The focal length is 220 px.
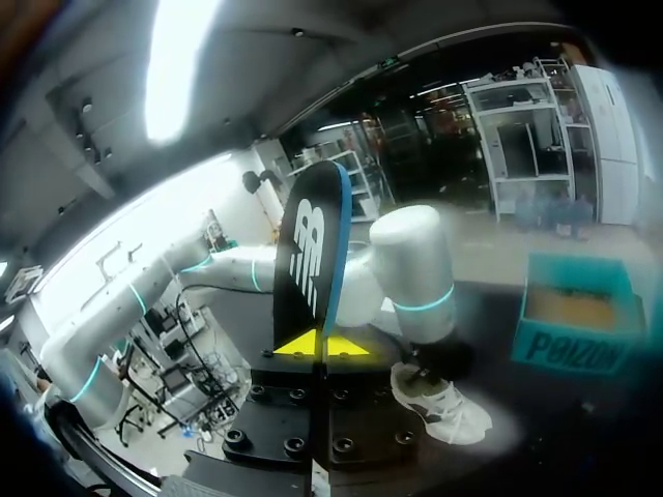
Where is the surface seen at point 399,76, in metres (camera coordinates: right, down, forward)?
(1.265, -2.937, 2.666)

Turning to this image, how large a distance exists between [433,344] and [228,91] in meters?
4.052

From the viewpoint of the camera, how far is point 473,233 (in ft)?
7.540

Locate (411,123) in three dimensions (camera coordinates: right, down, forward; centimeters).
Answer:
(166.8, -241.2, 343.9)

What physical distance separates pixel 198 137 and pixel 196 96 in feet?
4.987

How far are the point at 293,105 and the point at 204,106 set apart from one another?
5.880 feet

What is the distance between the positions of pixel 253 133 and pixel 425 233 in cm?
540.4

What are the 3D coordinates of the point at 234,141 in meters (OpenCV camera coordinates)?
(-2.032, -2.458, 4.221)

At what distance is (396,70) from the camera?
2422 mm

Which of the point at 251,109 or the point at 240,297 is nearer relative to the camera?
the point at 240,297

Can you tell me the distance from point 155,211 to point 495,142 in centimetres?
556.2

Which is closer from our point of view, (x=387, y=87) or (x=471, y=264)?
(x=471, y=264)

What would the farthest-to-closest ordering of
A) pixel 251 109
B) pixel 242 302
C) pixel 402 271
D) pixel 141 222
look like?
pixel 251 109 → pixel 141 222 → pixel 242 302 → pixel 402 271

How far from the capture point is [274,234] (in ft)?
16.423

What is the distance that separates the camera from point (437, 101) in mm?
2843

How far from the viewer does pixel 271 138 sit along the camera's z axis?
190.05 inches

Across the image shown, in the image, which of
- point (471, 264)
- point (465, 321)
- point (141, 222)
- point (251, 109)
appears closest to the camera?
point (465, 321)

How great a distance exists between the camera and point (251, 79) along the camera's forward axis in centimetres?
257.7

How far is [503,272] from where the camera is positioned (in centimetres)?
151.9

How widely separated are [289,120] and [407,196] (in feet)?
10.156

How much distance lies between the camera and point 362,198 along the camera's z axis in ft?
13.365

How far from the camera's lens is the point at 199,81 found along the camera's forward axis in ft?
6.511

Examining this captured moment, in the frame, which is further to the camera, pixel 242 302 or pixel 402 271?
pixel 242 302
